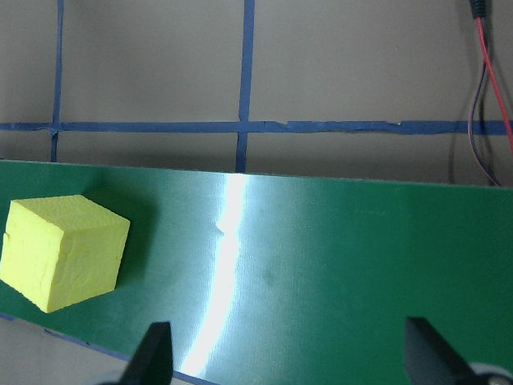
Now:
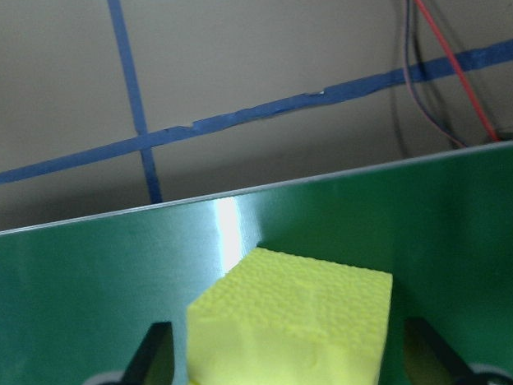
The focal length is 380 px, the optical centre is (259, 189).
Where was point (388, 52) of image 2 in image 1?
[459, 105]
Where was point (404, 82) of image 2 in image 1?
[465, 132]
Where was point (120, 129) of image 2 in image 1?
[226, 112]
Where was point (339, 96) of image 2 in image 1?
[412, 130]
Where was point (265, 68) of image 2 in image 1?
[357, 94]
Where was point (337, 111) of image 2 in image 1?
[407, 141]
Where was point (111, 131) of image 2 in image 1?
[218, 112]
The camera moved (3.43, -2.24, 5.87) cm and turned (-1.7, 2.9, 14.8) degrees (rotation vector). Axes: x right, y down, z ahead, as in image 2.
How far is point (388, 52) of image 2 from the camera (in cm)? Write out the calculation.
In image 1: (459, 105)
Lens distortion: small
Without the rotation = (459, 105) rotated by (1.7, -2.9, -14.8) degrees = (408, 50)
Parallax in x = 408 - 388 = 20 px
Pixels from centre = 408 - 259 = 149 px
Depth = (focal length * move right - pixels from centre * move ahead) / parallax = (380 * 3.43 - 149 * 5.87) / 20 = (1303.4 - 874.63) / 20 = 428.77 / 20 = 21.4 cm
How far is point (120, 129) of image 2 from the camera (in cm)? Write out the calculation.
In image 1: (226, 112)
Lens distortion: small
Without the rotation = (226, 112) rotated by (1.7, -2.9, -14.8) degrees = (186, 113)
Parallax in x = 186 - 120 = 66 px
Pixels from centre = 186 - 259 = -73 px
Depth = (focal length * move right - pixels from centre * move ahead) / parallax = (380 * 3.43 - (-73) * 5.87) / 66 = (1303.4 - (-428.51)) / 66 = 1731.91 / 66 = 26.2 cm
